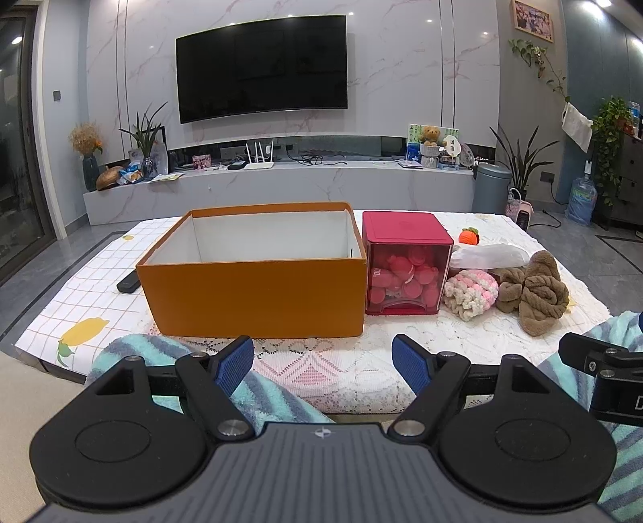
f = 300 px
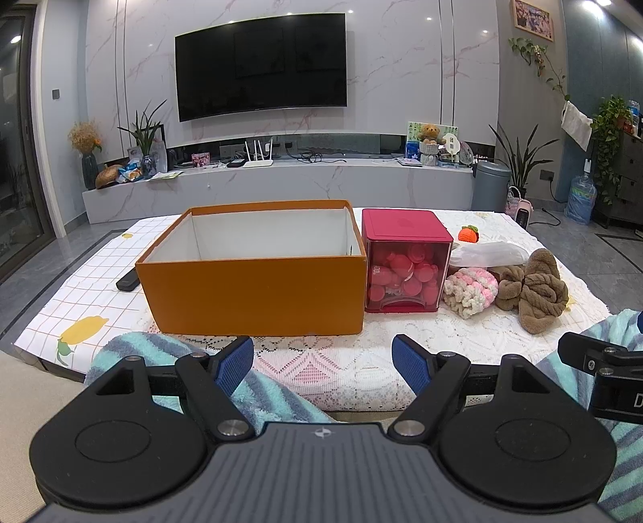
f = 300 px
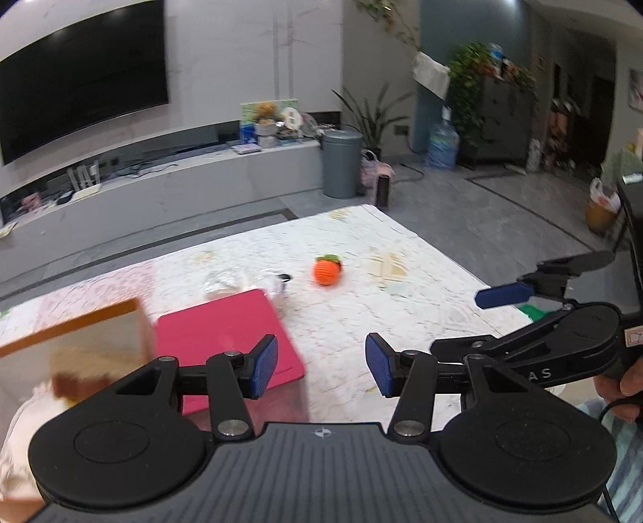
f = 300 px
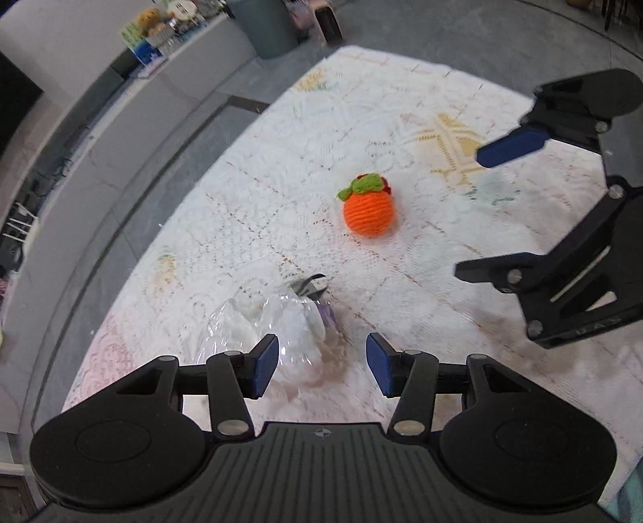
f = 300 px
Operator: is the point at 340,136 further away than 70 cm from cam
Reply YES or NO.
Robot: NO
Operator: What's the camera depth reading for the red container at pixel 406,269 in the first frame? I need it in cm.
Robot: Approximately 38.7 cm.
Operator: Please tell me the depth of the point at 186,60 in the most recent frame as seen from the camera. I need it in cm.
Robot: The depth is 101.5 cm.
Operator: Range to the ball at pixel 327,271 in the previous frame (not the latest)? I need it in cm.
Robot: Approximately 45.6 cm.
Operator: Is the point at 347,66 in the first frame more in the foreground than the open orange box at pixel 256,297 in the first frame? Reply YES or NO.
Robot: NO
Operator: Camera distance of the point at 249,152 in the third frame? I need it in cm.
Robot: I'd say 160.4 cm.
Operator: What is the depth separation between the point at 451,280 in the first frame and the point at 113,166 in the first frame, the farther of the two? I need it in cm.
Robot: Estimated 152.4 cm.
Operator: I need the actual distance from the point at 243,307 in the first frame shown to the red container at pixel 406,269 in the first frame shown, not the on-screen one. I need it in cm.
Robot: Looks like 21.3 cm.
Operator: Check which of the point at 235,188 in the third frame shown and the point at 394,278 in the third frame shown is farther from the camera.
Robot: It's the point at 235,188 in the third frame shown.
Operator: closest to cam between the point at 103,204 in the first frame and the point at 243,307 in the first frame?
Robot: the point at 243,307 in the first frame
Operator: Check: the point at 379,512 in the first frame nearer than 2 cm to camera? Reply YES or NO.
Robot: NO
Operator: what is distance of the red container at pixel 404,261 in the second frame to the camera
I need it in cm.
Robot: It's roughly 38.6 cm from the lens.
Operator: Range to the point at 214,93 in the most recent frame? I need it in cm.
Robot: Depth: 119.9 cm.
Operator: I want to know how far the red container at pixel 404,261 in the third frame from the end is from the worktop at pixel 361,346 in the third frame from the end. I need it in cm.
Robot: ~12.3 cm
